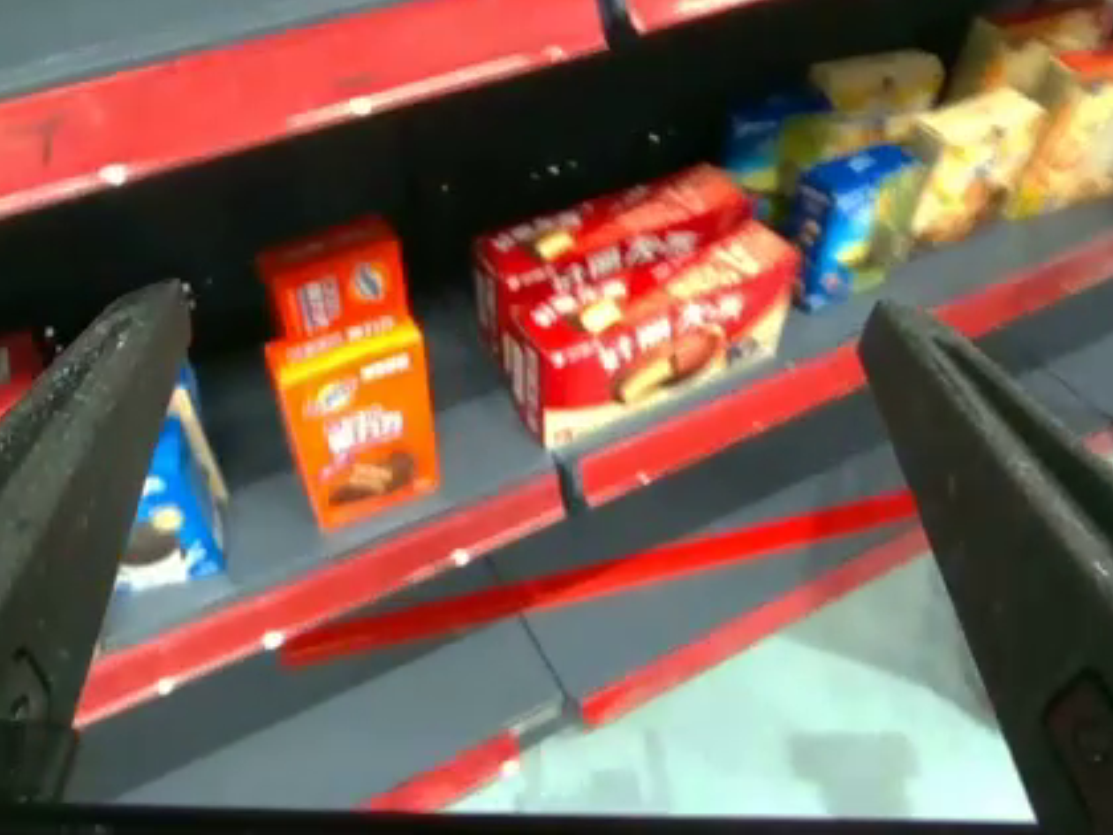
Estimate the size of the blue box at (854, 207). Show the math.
Actual span ≈ 13.9 cm
Edge pixels: (839, 301), (864, 149)
Span in pixels = √((864 − 839)² + (301 − 149)²) = 154 px
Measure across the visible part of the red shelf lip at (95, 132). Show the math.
Actual span ≈ 4.1 cm
Edge pixels: (83, 84), (109, 184)
Span in pixels = √((109 − 83)² + (184 − 84)²) = 103 px
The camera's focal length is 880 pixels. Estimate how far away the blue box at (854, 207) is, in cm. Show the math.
Distance from the camera = focal length × actual span ÷ span in pixels = 880 × 13.9 ÷ 154 = 79.4 cm
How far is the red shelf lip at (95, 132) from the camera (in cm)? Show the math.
Distance from the camera = focal length × actual span ÷ span in pixels = 880 × 4.1 ÷ 103 = 35.0 cm
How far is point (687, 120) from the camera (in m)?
0.892
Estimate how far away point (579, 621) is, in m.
1.029
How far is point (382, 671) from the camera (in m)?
0.997
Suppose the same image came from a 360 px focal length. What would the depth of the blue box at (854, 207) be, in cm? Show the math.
Distance from the camera = focal length × actual span ÷ span in pixels = 360 × 13.9 ÷ 154 = 32.5 cm
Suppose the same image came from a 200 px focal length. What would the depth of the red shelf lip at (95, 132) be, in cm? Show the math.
Distance from the camera = focal length × actual span ÷ span in pixels = 200 × 4.1 ÷ 103 = 8.0 cm
